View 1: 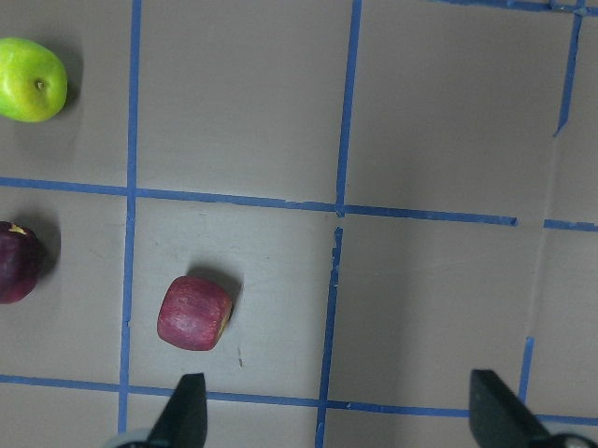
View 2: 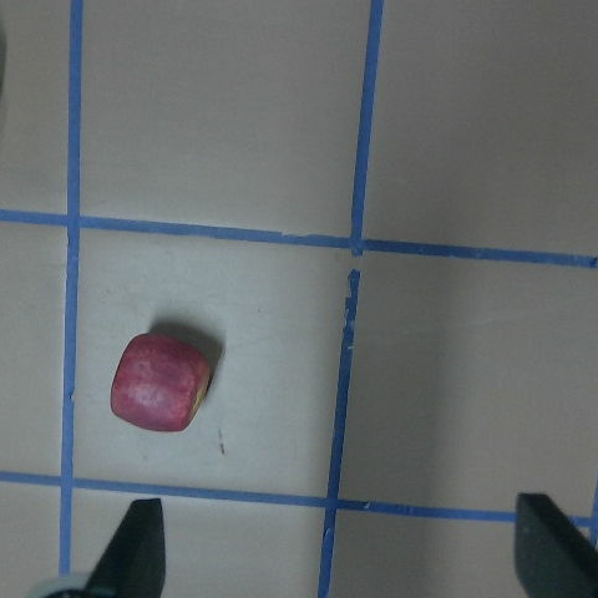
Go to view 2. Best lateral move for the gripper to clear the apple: right.
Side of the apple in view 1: left.
